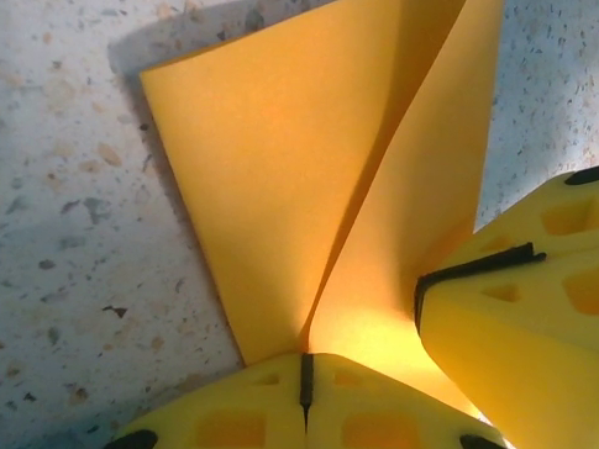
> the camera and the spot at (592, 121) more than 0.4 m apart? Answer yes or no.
No.
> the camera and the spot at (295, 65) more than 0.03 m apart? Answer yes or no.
Yes.
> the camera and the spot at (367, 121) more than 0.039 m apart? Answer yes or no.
Yes.
